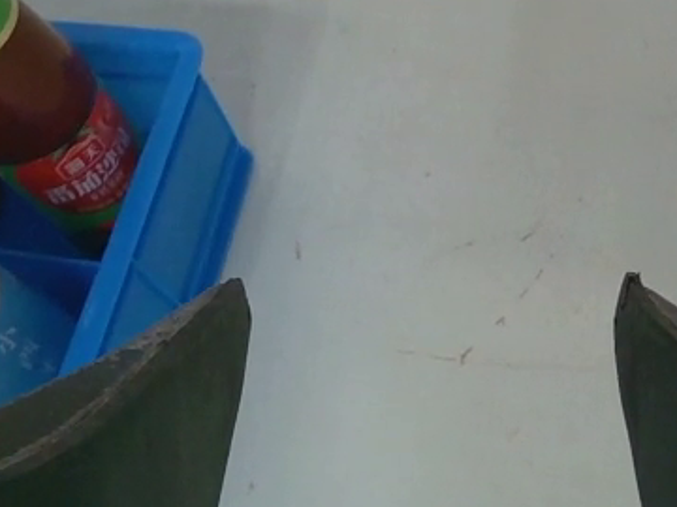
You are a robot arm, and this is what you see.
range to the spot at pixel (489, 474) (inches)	12
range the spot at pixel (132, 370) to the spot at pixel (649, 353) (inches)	3
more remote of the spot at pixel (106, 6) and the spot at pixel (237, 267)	spot at pixel (106, 6)
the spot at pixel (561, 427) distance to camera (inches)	12
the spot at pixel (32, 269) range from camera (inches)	13
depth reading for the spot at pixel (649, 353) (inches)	5
